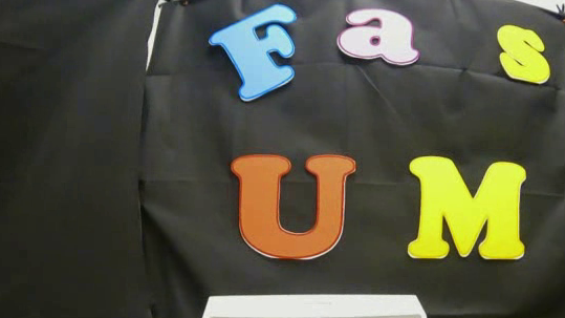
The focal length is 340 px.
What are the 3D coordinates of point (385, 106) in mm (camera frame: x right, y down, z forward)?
(264, -168, 851)

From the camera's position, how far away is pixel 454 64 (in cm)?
82.7

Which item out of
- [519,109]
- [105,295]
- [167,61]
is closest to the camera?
[105,295]

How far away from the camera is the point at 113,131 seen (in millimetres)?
811

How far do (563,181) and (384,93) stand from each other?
576 mm

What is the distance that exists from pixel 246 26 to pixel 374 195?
2.236ft

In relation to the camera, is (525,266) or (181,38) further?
(181,38)

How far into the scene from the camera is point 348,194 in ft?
2.692

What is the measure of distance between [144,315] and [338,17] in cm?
112.2

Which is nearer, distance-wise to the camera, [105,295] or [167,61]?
[105,295]

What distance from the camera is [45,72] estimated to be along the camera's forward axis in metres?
0.620

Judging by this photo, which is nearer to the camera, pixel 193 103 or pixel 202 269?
pixel 202 269

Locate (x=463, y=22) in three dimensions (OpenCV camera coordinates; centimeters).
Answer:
(52.4, -51.8, 84.4)

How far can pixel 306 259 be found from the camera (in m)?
0.799

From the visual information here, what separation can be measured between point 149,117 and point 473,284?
40.92 inches

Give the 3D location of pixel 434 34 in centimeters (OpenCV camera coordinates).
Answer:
(42.3, -44.7, 85.6)

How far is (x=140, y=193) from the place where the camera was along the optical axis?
2.884 ft

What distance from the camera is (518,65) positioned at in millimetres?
782

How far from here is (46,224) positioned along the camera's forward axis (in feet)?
1.934

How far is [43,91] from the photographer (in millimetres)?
617

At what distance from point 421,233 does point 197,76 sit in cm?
79.3

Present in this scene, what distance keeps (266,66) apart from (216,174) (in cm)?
37.3

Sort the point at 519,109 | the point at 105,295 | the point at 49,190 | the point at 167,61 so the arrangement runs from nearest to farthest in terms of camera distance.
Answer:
the point at 49,190, the point at 105,295, the point at 519,109, the point at 167,61
